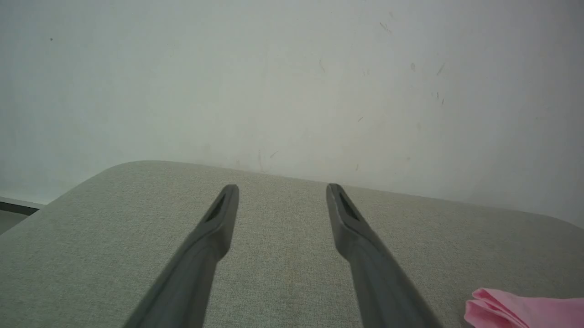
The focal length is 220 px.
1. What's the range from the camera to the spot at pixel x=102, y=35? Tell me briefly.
49.7 cm.
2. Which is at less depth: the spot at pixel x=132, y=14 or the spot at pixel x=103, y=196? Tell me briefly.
The spot at pixel x=103, y=196, by the look of it.
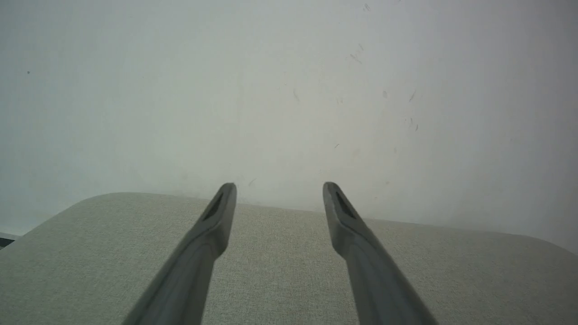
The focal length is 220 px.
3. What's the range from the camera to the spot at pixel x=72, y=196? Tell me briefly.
61.5 cm.
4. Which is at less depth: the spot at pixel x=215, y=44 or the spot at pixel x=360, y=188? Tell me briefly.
The spot at pixel x=215, y=44, by the look of it.
